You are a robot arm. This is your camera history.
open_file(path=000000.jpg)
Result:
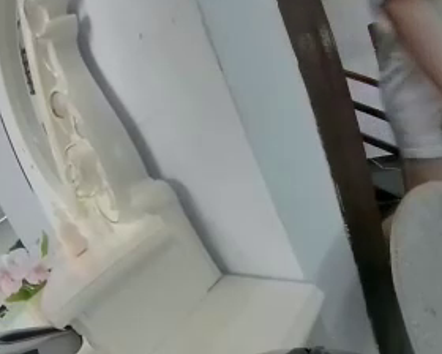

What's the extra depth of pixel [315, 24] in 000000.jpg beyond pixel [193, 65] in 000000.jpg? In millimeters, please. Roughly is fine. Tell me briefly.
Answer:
by 96mm
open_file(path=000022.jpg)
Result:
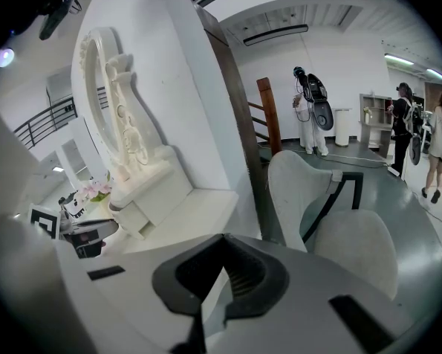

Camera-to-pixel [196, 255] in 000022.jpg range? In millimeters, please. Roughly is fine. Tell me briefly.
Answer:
66mm or so.
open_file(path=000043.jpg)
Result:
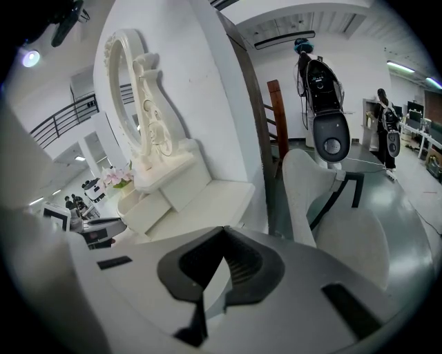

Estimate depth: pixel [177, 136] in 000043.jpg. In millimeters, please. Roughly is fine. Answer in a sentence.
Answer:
The camera is 246mm from pixel [177, 136] in 000043.jpg.
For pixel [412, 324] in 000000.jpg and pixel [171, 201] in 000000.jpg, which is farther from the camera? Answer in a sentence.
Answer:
It would be pixel [171, 201] in 000000.jpg.
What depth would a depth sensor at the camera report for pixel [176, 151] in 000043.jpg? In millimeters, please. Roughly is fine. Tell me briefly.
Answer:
Depth: 266mm.
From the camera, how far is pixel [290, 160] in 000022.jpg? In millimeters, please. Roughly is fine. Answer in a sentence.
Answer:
It's about 279mm away.
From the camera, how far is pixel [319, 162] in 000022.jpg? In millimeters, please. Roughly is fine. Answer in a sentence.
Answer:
That's 1551mm.
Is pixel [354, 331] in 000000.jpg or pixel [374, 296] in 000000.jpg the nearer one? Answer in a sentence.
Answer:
The nearer one is pixel [354, 331] in 000000.jpg.
